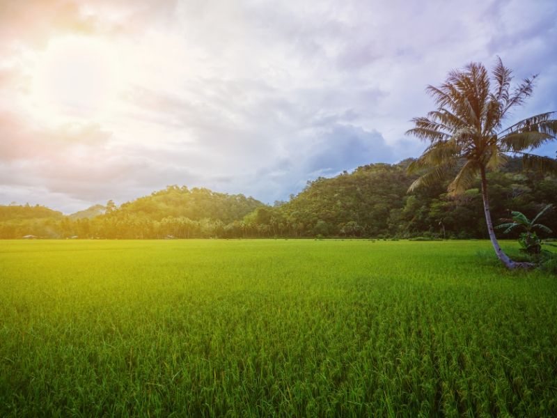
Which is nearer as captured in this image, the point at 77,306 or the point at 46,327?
the point at 46,327

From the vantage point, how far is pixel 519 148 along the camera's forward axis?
9719 mm

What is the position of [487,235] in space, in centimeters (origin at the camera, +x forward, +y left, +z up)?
(4231, -3206, -401)

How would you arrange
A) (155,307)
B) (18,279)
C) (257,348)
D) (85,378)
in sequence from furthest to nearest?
1. (18,279)
2. (155,307)
3. (257,348)
4. (85,378)

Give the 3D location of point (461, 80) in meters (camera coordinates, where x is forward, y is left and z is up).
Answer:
(10.80, -7.17, 5.04)

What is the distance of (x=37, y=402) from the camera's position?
101 inches

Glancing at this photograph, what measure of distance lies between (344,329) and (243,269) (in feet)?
24.2

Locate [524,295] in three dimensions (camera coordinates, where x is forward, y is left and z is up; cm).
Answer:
(606, -542, -189)

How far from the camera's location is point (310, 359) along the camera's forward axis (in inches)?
128

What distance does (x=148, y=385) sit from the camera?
2.83 meters

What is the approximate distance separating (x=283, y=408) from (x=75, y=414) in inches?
69.2

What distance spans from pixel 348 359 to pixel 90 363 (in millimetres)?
3098

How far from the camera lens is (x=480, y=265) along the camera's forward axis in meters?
11.1

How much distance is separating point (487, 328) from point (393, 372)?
2206 millimetres

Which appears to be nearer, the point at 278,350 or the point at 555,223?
the point at 278,350

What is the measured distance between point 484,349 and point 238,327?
10.7ft

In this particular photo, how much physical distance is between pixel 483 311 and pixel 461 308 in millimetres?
326

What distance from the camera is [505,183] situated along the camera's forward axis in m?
44.4

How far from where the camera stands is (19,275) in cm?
1015

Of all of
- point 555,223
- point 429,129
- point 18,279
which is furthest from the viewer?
point 555,223

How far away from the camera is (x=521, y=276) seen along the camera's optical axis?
8531mm

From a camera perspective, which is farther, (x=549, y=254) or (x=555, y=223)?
(x=555, y=223)

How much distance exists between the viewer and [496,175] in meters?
46.1
